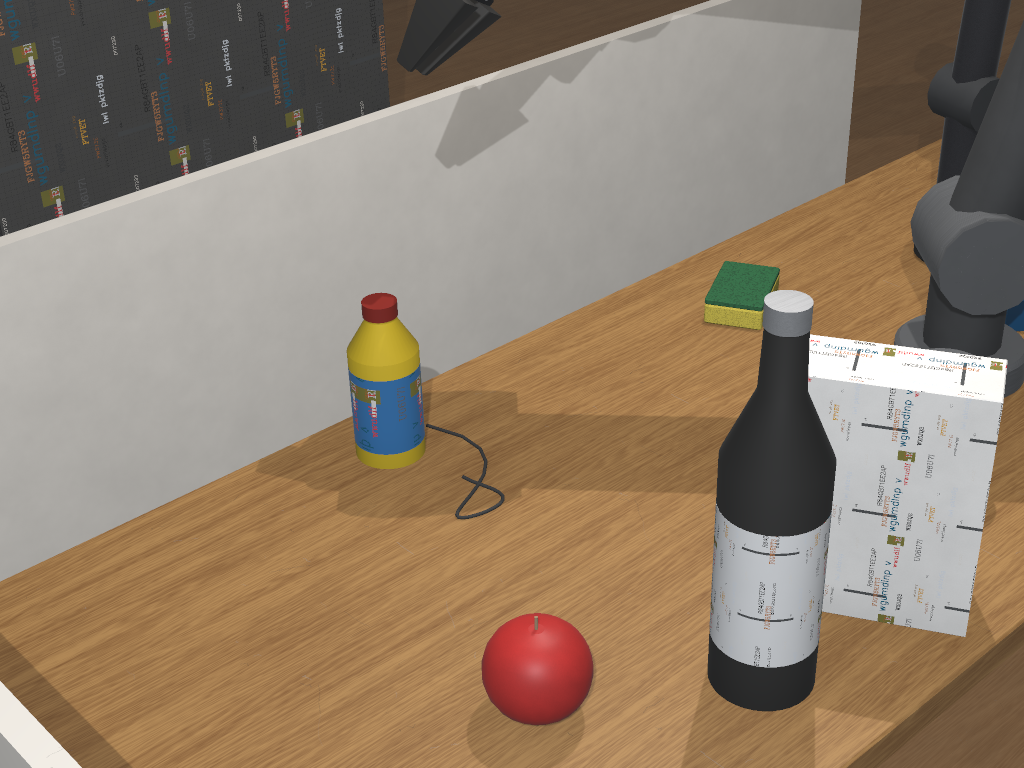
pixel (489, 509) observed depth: 1.275 m
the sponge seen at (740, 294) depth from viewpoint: 1.537 m
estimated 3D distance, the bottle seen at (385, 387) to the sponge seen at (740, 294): 0.424 m
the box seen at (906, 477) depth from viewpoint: 1.074 m
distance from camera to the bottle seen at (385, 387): 1.293 m
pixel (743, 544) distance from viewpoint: 1.002 m
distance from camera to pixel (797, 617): 1.027 m
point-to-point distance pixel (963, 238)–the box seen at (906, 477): 0.332 m
